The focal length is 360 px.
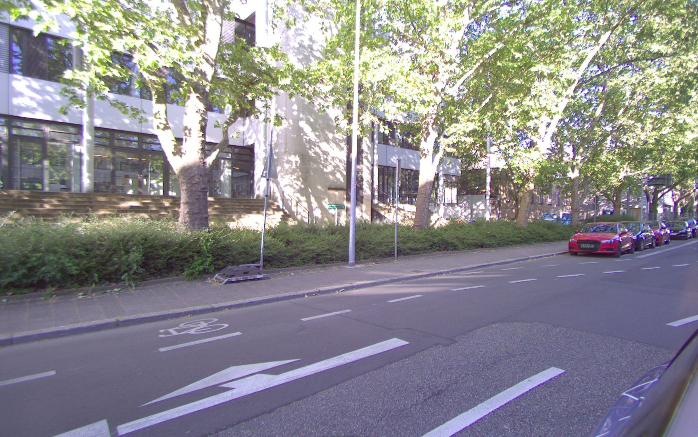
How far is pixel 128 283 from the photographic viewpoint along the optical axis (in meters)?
7.00

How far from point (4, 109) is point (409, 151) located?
26.3 m

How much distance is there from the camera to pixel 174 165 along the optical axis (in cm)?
859

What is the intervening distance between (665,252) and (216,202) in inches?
800

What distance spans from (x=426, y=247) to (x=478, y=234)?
13.1 ft

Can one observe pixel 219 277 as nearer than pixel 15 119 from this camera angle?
Yes

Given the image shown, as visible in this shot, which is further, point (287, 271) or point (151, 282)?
point (287, 271)

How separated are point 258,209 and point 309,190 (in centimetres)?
323

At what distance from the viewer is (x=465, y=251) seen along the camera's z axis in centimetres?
1448

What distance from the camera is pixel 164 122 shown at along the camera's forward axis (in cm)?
881

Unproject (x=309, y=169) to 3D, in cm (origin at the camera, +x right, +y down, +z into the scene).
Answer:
(-189, -230, 1944)

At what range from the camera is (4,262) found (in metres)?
6.06

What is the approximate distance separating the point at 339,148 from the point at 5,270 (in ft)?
53.5

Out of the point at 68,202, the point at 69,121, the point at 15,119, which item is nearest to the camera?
the point at 68,202

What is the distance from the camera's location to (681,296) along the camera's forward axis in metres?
6.86

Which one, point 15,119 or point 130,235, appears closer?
point 130,235

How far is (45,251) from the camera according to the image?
634 cm

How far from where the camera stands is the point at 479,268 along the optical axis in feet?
36.7

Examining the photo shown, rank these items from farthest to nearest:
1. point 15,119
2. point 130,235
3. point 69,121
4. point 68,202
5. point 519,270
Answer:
1. point 15,119
2. point 69,121
3. point 68,202
4. point 519,270
5. point 130,235

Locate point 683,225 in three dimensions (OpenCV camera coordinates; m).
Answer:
(26.06, 0.80, 27.71)

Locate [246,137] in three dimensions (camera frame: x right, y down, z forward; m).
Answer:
(-5.92, -4.47, 21.81)

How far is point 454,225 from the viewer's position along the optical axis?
16717 millimetres

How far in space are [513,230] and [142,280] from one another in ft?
54.9
